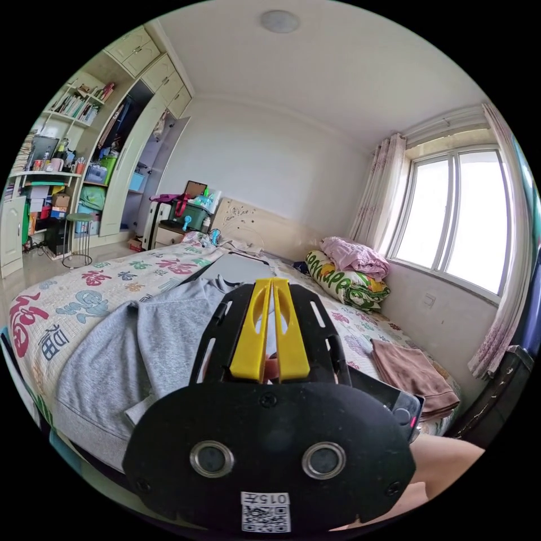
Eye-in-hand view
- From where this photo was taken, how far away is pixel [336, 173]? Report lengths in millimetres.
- about 2516 millimetres
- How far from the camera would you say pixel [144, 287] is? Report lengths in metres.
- about 0.541 metres
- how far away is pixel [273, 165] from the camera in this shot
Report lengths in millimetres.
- about 2418 millimetres
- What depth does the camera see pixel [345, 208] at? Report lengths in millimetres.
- about 2699 millimetres
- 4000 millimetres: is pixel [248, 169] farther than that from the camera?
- nope
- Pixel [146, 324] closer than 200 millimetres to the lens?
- nope
